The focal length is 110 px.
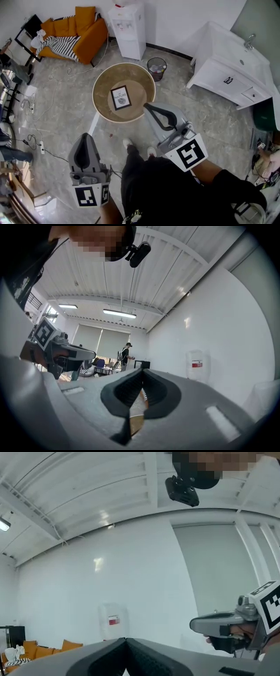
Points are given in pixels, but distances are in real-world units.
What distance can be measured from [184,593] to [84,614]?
1492 millimetres

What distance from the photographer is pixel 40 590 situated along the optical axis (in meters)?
1.577

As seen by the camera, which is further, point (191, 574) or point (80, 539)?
point (80, 539)

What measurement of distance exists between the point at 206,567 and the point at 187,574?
1.482 ft

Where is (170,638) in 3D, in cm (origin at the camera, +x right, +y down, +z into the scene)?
(42.8, 93.4, 113.9)

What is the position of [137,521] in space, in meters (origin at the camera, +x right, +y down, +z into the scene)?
(-0.033, -0.800, 1.966)

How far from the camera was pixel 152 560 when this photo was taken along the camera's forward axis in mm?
1609

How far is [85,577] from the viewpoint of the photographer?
5.212 feet

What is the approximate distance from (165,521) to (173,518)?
192 mm

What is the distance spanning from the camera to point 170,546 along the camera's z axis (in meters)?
1.681

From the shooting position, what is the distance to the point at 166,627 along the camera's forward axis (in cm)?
120.0

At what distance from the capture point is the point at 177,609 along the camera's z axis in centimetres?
129.0

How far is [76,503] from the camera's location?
1.489m

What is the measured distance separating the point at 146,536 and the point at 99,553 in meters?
0.853

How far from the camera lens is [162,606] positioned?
1.319 meters

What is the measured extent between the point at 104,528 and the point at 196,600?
204.7 cm

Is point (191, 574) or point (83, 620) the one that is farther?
point (191, 574)

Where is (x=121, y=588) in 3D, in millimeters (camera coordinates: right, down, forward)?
(-253, 342, 1467)

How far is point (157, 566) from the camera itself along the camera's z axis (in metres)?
1.562

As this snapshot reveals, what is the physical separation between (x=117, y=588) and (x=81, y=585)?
2.074 ft
